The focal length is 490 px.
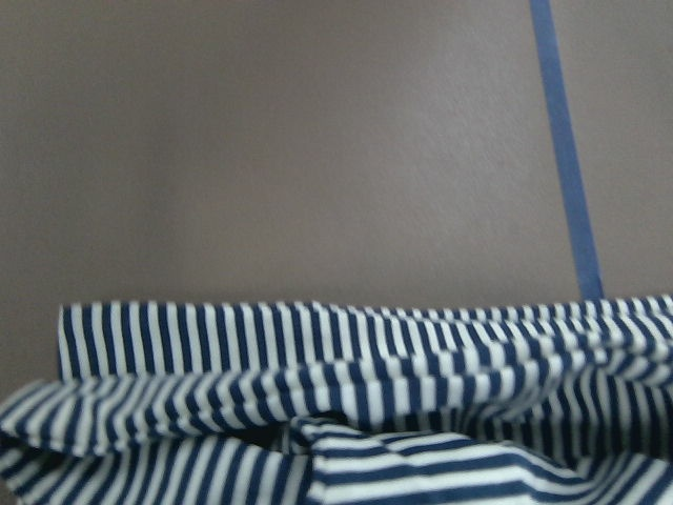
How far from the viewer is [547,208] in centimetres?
20.5

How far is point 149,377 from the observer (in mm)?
174

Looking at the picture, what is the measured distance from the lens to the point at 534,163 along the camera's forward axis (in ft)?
0.69

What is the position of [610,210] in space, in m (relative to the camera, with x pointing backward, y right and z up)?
(-0.206, 0.115, 0.019)

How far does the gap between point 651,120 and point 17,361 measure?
0.917ft

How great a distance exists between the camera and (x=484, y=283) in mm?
193

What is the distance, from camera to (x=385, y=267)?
0.19 meters

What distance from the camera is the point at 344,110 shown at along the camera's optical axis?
212 millimetres

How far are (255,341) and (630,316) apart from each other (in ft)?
0.48

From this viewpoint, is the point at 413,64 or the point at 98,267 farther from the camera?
the point at 413,64

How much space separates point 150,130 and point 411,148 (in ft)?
0.36

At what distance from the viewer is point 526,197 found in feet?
0.68

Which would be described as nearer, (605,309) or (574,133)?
(605,309)

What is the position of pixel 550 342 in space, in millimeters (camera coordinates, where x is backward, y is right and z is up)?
(-183, 80, -33)

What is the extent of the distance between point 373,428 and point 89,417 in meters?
0.10

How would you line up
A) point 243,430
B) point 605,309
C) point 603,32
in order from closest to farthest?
1. point 243,430
2. point 605,309
3. point 603,32

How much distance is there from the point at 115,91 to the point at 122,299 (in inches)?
3.56

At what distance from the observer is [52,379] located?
17.1cm

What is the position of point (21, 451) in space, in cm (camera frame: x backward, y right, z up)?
(-16.3, -10.6, -6.6)

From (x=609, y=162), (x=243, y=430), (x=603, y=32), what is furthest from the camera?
(x=603, y=32)

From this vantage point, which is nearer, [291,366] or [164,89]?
[291,366]

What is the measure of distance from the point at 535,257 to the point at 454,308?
0.04m

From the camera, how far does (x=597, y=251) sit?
7.89 inches
